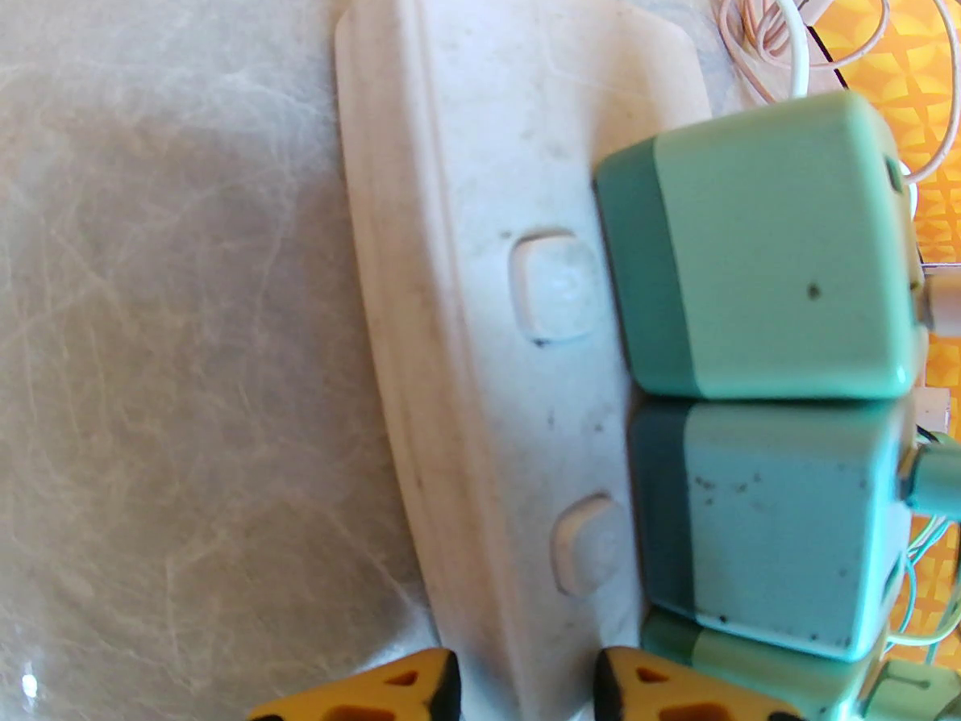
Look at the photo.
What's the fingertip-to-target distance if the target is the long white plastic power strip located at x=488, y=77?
~94 mm
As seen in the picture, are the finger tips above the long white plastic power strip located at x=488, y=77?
no
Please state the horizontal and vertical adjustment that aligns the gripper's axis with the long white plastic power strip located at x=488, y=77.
3 mm right, 92 mm up
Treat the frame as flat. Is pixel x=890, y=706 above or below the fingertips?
below
